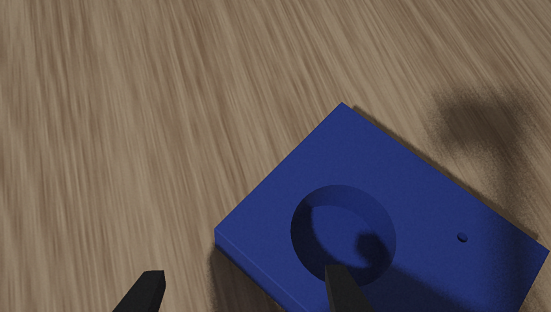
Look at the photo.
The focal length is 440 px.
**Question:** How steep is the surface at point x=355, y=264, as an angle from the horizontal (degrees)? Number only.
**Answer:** 0

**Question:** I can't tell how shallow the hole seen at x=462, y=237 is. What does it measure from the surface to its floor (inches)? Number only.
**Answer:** 0.2

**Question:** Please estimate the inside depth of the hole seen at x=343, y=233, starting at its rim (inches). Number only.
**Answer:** 0.8

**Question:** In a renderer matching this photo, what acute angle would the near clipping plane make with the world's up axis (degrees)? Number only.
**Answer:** 60

